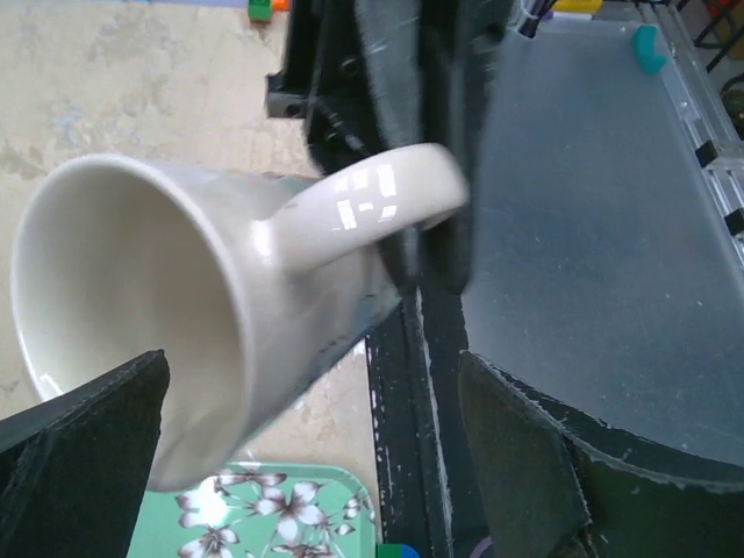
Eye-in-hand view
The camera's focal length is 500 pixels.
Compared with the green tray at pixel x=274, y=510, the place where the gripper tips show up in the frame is higher.
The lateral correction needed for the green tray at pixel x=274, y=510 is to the left.
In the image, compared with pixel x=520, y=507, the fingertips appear higher.
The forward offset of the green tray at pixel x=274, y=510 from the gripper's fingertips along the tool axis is 0.067m.
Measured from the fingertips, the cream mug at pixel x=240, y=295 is 0.045m away.
